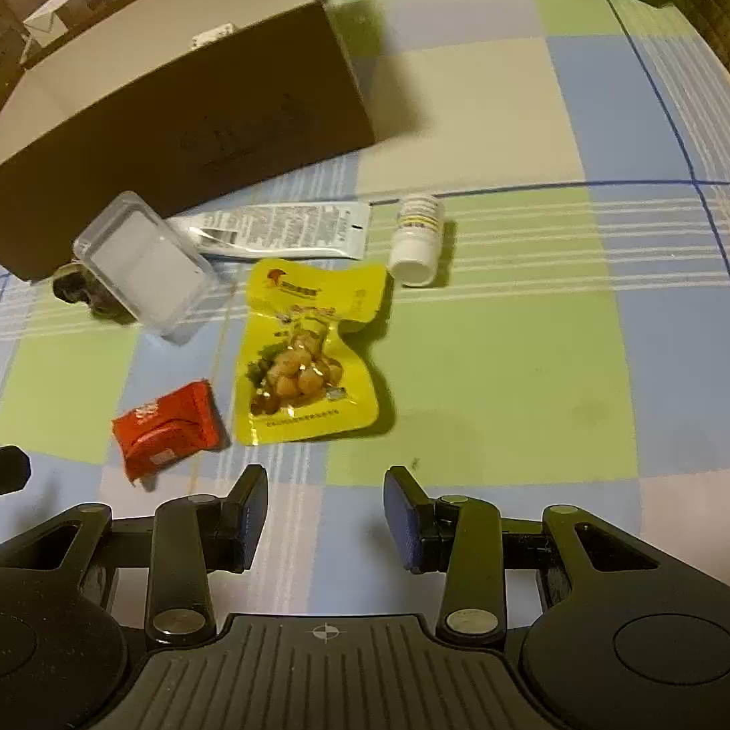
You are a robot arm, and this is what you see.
Seen from the reverse side of a transparent slide of this photo, which side of the white bottle at 420,220 is the yellow pouch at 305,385 on: left or right? right
Seen from the camera, does reaching the white bottle at 420,220 from its right put the hand between the yellow pouch and the white bottle at 420,220? no
